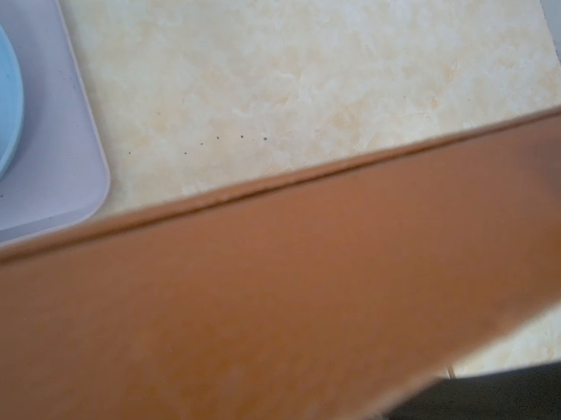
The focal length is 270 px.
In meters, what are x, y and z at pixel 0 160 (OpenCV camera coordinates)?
(-0.197, -0.033, 0.177)

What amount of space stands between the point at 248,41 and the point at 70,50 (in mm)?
155

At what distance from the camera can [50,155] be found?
0.638 ft

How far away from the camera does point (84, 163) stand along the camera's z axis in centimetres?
20.3

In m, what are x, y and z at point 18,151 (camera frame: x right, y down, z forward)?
(-0.194, -0.041, 0.187)

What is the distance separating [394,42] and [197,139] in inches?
10.08

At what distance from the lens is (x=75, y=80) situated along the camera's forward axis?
8.25 inches

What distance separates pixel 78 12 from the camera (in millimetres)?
219

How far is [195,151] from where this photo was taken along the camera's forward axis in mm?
239

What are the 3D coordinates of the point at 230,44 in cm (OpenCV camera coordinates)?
(-4.9, -14.7, 26.6)

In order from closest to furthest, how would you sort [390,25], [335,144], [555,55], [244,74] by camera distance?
[244,74]
[335,144]
[390,25]
[555,55]

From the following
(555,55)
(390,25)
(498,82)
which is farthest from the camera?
(555,55)

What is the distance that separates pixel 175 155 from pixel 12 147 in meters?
0.107

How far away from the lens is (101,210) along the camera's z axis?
203 mm

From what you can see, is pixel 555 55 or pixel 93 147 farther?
pixel 555 55

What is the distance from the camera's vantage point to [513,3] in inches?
16.93

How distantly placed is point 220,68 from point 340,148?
0.454 feet

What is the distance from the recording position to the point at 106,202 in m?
0.206

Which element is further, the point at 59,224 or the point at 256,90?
the point at 256,90

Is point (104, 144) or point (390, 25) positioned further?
point (390, 25)

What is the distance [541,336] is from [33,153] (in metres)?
0.563

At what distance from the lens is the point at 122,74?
225 mm

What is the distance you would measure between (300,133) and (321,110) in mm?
35
